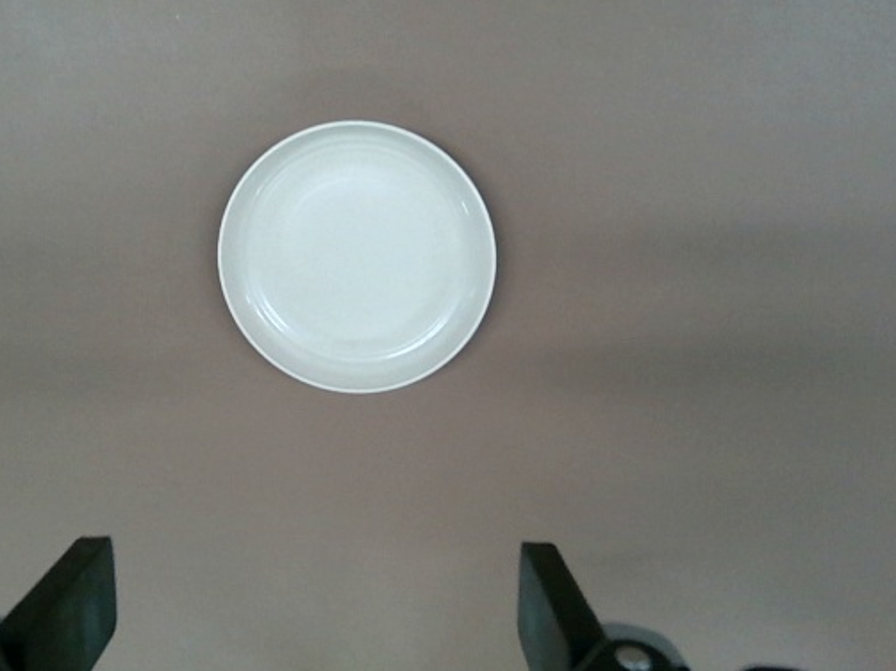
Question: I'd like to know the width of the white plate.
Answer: ~7.8 inches.

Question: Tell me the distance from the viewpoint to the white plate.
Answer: ~20.1 inches.

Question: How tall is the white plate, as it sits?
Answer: ~0.7 inches.

